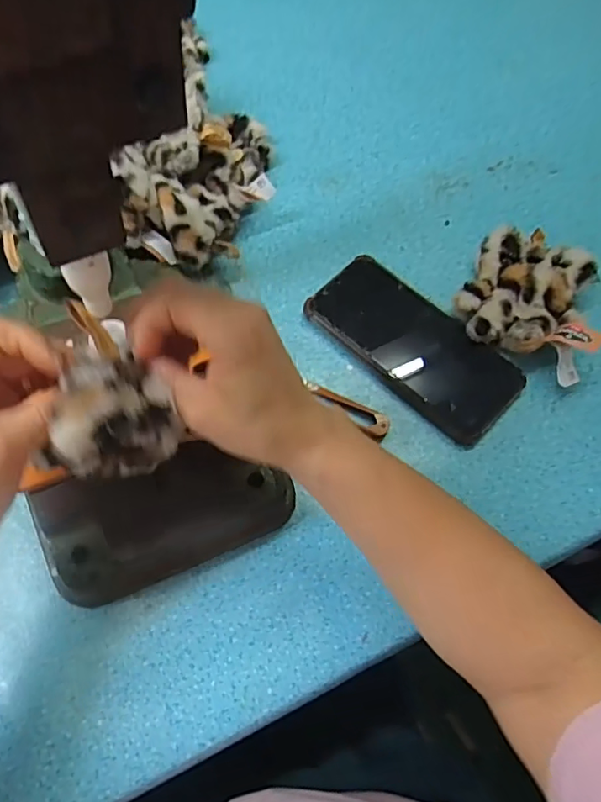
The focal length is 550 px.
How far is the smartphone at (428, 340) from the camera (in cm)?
42.9
